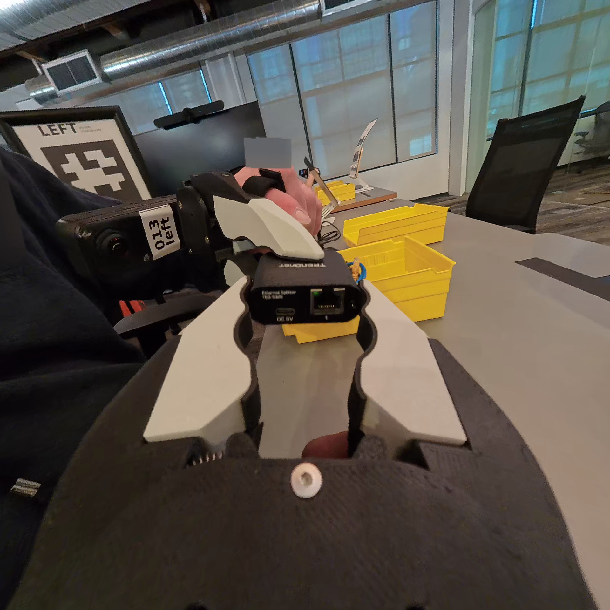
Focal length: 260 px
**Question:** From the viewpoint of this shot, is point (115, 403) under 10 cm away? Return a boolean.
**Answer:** true

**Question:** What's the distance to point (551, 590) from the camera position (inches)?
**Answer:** 1.6 in

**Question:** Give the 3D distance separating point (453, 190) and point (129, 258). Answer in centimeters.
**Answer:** 581.1 cm

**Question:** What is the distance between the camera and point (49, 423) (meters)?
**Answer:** 0.228 m

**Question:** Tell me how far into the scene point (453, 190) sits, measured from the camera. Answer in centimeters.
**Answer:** 476.7 cm

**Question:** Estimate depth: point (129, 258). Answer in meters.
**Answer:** 0.191 m

